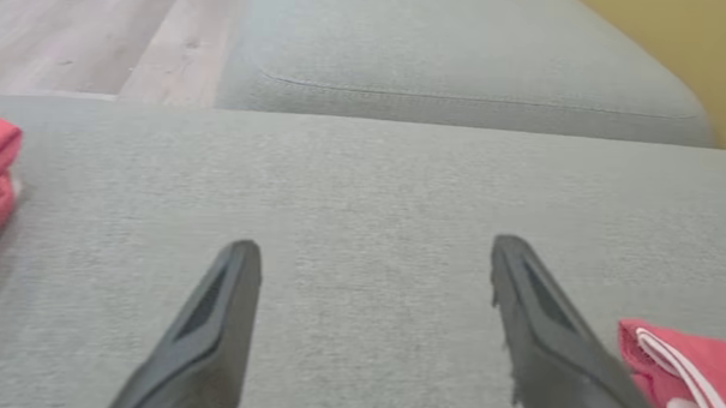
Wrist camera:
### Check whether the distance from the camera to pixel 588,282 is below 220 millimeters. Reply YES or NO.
NO

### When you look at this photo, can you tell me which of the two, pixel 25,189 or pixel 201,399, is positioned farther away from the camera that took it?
pixel 25,189

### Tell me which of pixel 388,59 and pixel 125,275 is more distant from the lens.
pixel 388,59

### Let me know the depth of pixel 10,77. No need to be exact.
1236 millimeters

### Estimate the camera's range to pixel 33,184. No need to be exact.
317 millimeters

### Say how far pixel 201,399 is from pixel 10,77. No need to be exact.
1400 millimeters

